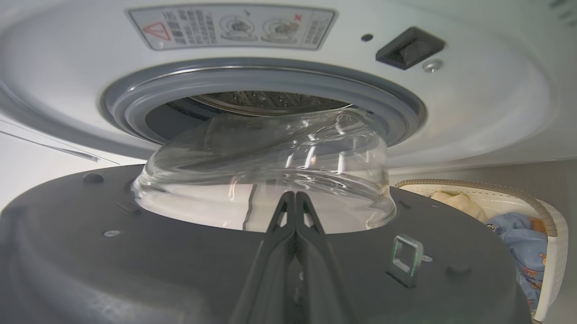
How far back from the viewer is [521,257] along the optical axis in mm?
321

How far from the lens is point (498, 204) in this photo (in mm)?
426

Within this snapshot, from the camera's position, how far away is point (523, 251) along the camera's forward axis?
321mm

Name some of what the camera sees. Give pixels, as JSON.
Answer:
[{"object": "glass bowl", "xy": [270, 158]}, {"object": "steel drum", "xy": [252, 99]}, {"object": "door latch", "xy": [408, 258]}, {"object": "grey gasket", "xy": [135, 103]}]

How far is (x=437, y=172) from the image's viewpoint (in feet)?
1.382

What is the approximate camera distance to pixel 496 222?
0.418 metres
